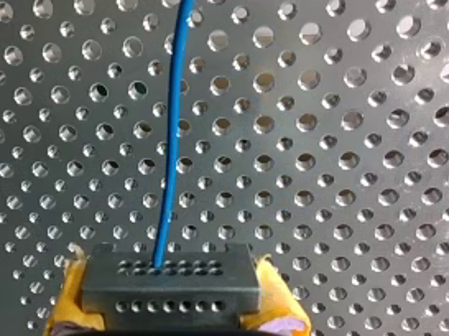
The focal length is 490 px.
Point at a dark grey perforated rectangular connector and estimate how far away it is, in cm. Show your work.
Position in the image: (194, 294)
Endpoints: (83, 286), (257, 286)
Size in pixels = 257 - 83 = 174 px
True size ~ 4.0 cm
Distance from the camera = focal length * true size / size in pixels = 490 * 4.0 / 174 = 11.3 cm
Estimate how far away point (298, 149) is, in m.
0.243
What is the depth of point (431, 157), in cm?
23.9
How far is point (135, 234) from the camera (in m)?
0.281
